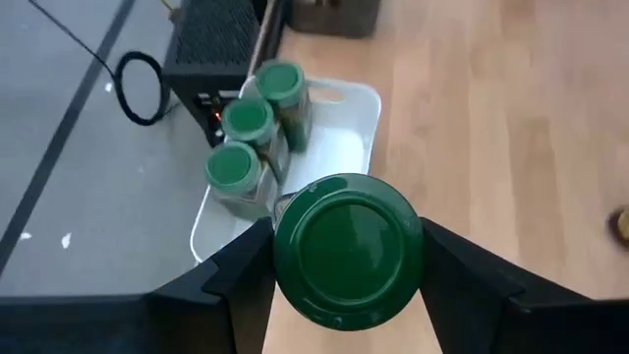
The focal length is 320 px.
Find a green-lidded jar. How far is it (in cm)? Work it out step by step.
Location: (348, 244)
Endpoints: (347, 174), (347, 329)
Apparent span = 329 - 174 = 155 px
Actual span ≈ 4.3 cm
Depth = focal length · actual span / apparent span = 320 · 4.3 / 155 = 8.9 cm
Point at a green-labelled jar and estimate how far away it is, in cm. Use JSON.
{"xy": [241, 177], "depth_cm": 24.9}
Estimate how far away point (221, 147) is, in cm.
25.9
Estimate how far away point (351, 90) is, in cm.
31.7
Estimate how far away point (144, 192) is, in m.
1.283
